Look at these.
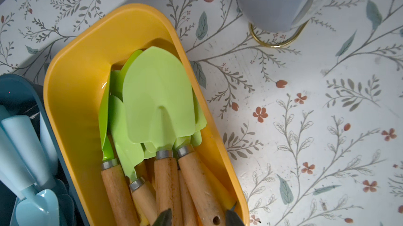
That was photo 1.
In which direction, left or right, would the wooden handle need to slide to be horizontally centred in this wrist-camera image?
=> Right
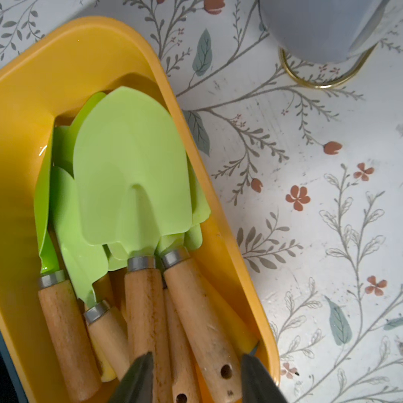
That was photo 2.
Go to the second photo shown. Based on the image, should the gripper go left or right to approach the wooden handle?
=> Left
